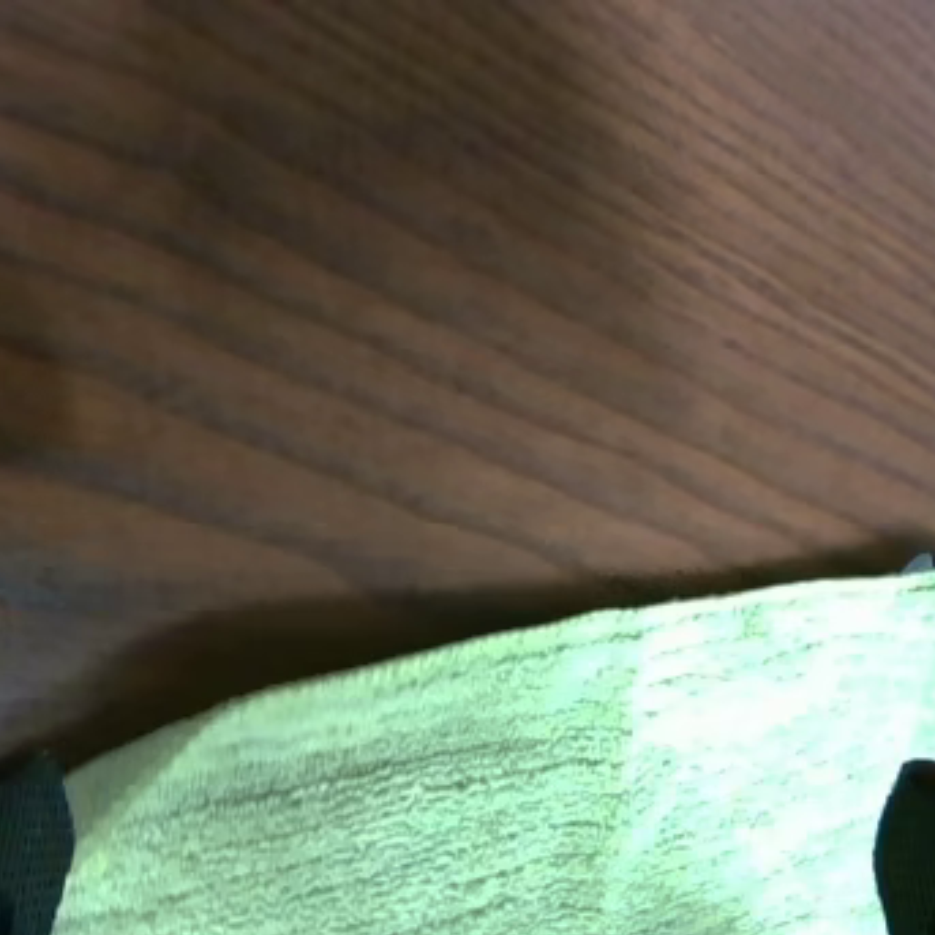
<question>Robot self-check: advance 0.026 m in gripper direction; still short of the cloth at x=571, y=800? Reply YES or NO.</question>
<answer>YES</answer>
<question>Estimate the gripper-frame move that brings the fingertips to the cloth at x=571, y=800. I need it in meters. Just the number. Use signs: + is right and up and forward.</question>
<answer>[0.023, -0.064, 0.064]</answer>
